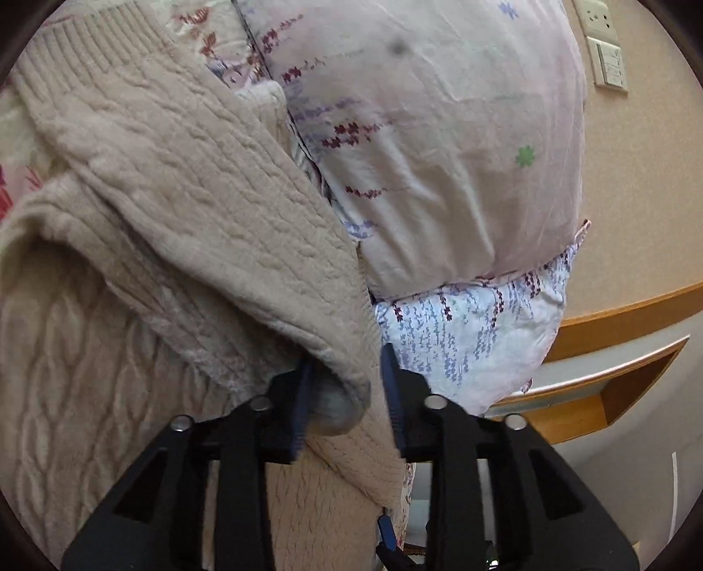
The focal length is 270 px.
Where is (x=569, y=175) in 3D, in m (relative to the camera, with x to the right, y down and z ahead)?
(0.234, -0.120, 0.198)

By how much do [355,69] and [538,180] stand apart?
194 millimetres

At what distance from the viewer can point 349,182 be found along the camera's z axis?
0.22 meters

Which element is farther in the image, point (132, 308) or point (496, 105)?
point (496, 105)

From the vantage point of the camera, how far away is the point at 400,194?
218mm

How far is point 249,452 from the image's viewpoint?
5.6cm

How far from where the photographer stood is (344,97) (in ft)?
0.52

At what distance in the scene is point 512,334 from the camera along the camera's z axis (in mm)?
394

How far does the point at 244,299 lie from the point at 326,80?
0.17 m

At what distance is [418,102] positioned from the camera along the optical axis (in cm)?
15.3

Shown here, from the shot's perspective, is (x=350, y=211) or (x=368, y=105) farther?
(x=350, y=211)

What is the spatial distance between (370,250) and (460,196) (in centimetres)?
10.4

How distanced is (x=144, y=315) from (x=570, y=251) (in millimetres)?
539

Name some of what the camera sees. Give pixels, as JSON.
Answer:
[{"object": "wooden shelf", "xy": [614, 386]}]

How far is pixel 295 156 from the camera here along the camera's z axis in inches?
8.04

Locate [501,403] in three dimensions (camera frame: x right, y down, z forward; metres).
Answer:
(0.522, 0.402, 0.761)

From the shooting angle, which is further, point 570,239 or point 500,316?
point 500,316

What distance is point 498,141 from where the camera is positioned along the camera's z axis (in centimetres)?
17.0
